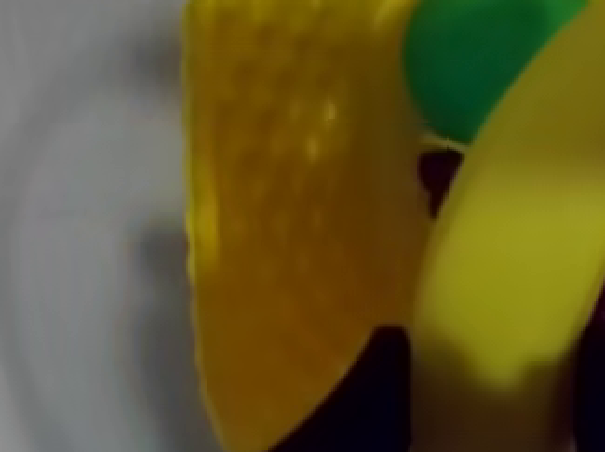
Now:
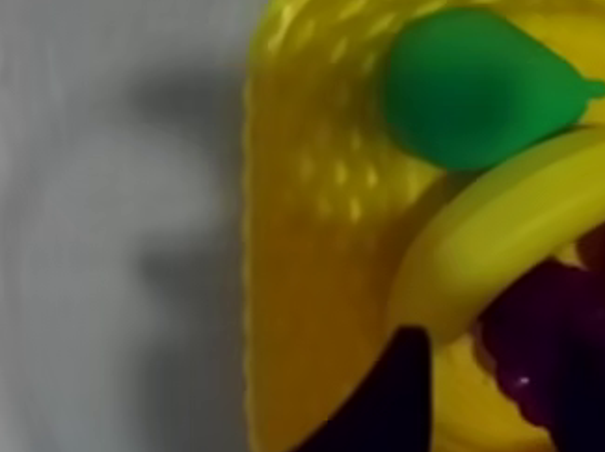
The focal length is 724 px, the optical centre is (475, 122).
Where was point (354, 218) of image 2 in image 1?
[313, 156]
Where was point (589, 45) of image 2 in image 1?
out of view
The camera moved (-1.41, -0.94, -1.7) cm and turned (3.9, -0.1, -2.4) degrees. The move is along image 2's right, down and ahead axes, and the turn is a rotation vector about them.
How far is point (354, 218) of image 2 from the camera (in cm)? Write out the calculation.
Match in image 1: (313, 156)
Lens distortion: small
Corrected for the turn = (313, 156) rotated by (-3.9, 0.1, 2.4) degrees = (311, 199)
Disparity in x = 311 - 354 = -43 px
Pixels from centre = 311 - 475 = -164 px
Depth = (focal length * move right - pixels from centre * move ahead) / disparity = (724 * (-1.41) - (-164) * (-1.7)) / (-43) = (-1020.84 - 278.8) / (-43) = -1299.64 / (-43) = 30.2 cm
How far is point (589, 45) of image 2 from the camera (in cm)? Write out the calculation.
Match in image 1: out of view, so can't triangulate
Depth by eye: about 31.6 cm
